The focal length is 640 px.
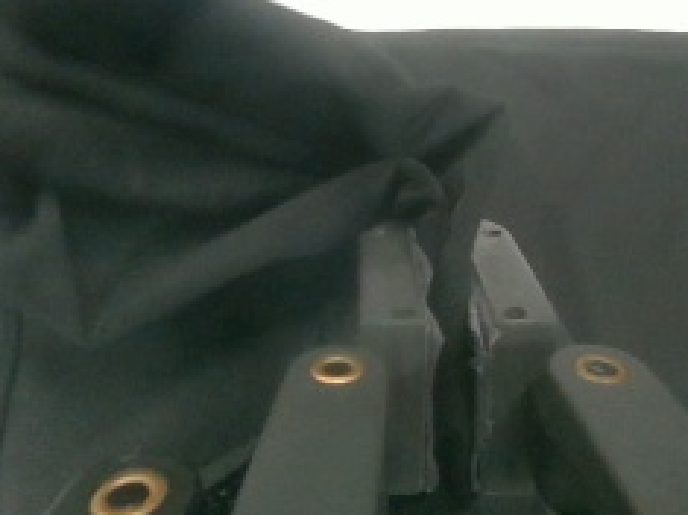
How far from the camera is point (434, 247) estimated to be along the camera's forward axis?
109 mm

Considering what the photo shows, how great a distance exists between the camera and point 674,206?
0.720 feet

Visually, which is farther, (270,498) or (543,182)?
(543,182)

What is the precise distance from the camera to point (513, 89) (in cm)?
22.6

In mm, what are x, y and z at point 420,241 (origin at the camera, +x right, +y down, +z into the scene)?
(14, -3, 114)

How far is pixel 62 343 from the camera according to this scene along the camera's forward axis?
0.469ft

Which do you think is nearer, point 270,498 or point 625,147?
point 270,498

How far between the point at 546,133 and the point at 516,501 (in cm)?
16.6

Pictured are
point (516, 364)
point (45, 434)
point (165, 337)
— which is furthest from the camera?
point (165, 337)

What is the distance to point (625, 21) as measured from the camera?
0.253 meters

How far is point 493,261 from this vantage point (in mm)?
98

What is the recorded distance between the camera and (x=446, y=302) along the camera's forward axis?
0.094 metres

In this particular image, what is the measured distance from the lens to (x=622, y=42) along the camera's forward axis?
248 millimetres

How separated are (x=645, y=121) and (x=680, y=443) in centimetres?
20.3

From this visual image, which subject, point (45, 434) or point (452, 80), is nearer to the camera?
point (45, 434)

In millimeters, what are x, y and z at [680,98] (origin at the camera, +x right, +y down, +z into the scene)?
(133, -63, 243)

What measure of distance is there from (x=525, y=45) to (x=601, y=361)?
18.8 cm

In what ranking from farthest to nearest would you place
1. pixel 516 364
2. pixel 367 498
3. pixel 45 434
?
1. pixel 45 434
2. pixel 516 364
3. pixel 367 498

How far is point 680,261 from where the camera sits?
0.688 ft

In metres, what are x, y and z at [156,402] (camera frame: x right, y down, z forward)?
(-0.041, 0.032, 0.143)

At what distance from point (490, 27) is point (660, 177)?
83mm
